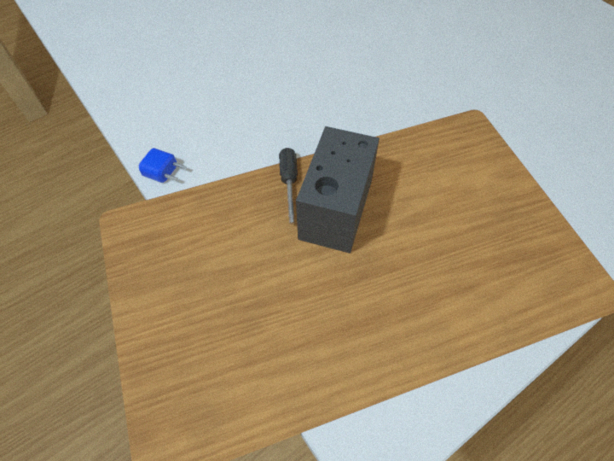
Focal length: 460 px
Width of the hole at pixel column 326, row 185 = 0.9 inches
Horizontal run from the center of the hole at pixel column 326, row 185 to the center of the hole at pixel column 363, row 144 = 2.6 inches
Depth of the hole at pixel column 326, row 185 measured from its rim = 0.6 inches
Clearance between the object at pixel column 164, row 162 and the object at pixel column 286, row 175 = 4.3 inches
